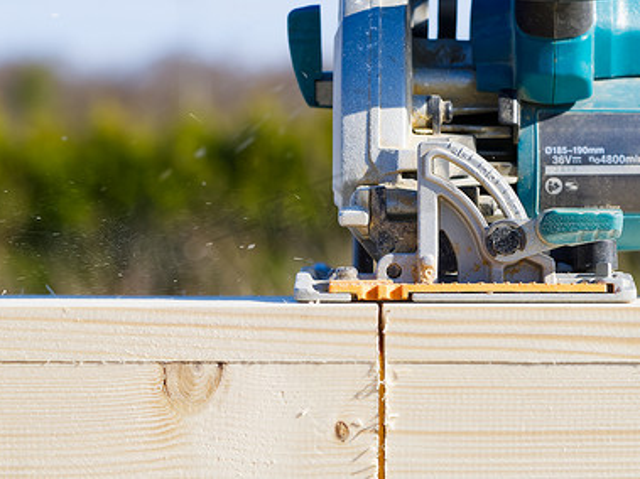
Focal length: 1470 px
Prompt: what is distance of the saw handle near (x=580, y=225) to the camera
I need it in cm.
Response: 68.0 centimeters

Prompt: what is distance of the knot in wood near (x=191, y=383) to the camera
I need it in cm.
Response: 61.1 centimeters

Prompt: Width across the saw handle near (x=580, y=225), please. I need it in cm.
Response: 1.6 centimeters

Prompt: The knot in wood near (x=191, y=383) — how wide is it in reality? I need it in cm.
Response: 2.6 centimeters

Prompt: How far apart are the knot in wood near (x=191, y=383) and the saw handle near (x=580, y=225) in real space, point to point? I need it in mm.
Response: 201 millimeters

